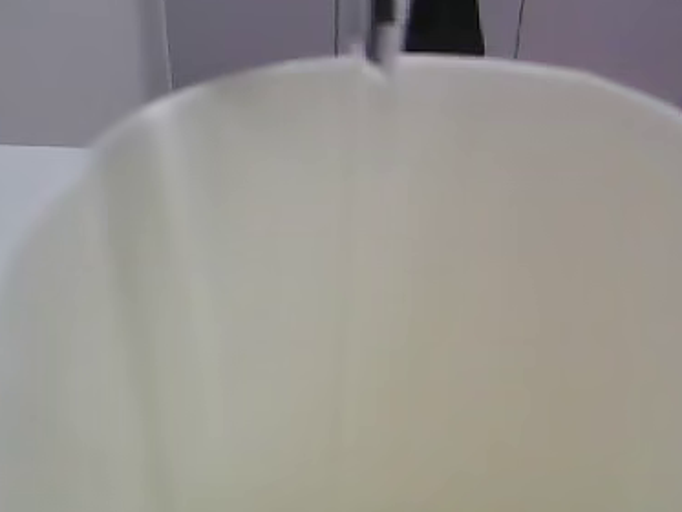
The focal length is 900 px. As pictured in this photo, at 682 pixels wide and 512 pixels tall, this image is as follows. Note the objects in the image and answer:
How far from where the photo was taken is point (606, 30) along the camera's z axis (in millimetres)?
1906

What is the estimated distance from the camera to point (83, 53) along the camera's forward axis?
145.2 cm

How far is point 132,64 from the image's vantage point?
170.6 centimetres

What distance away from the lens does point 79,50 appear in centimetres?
143.2

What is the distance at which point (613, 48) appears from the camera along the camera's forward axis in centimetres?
193.4

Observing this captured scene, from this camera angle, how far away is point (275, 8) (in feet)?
6.447

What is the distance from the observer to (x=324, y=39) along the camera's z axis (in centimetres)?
200.1

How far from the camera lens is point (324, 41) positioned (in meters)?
2.003

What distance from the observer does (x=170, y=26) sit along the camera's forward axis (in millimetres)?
1981
